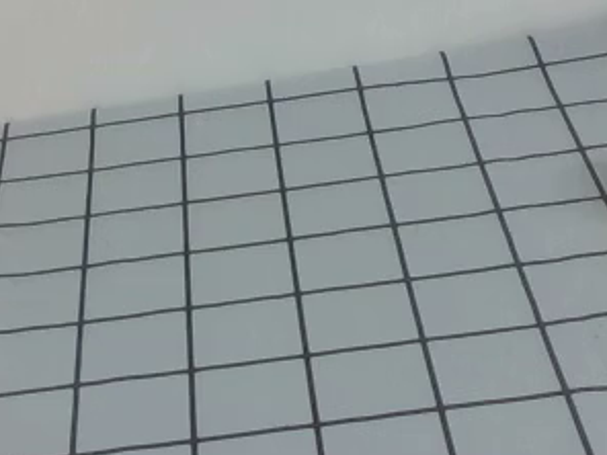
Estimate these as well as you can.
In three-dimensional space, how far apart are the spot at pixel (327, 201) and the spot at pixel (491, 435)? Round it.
7 in

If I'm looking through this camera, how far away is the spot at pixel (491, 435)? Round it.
20 in

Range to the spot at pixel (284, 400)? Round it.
21 in

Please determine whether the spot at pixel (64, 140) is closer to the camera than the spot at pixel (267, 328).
no

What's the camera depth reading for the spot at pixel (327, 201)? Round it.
25 in

